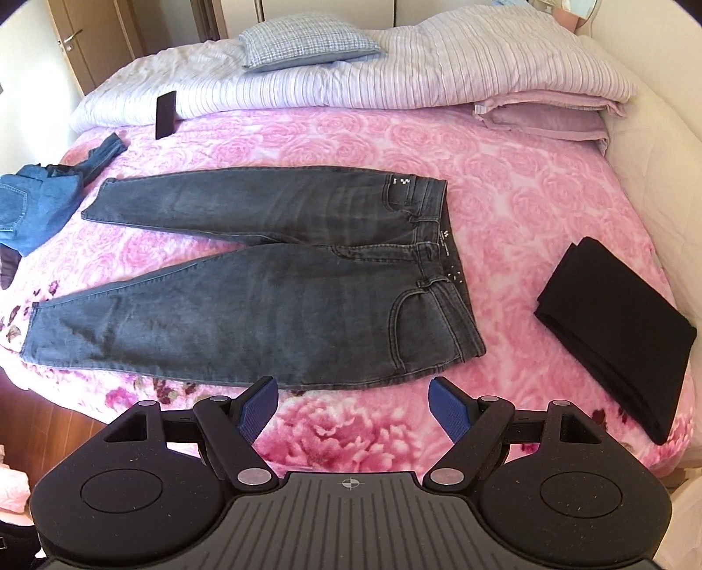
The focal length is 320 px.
[request] Give a pixel on a bed, and its distance along the optical axis in centimetres.
[reply] (549,206), 60 centimeters
